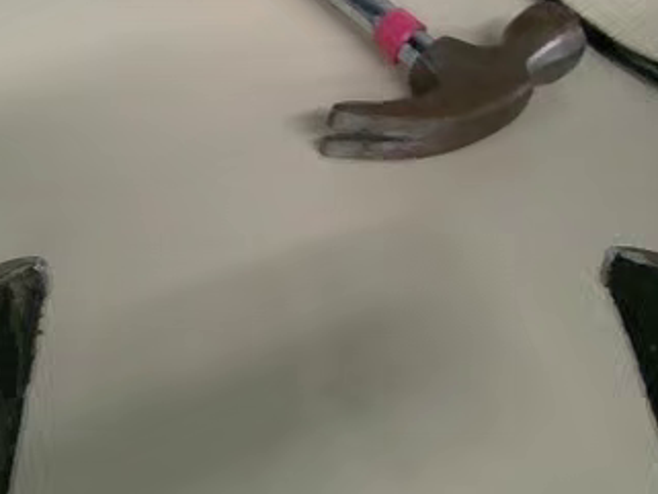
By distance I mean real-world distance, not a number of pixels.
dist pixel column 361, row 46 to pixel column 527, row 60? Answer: Around 1.5 inches.
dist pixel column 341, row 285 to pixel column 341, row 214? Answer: Around 0.7 inches.
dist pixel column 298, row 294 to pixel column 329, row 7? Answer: Around 3.2 inches.
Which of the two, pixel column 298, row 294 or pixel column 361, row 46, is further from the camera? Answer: Pixel column 361, row 46.
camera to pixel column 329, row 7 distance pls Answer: Around 7.8 inches.
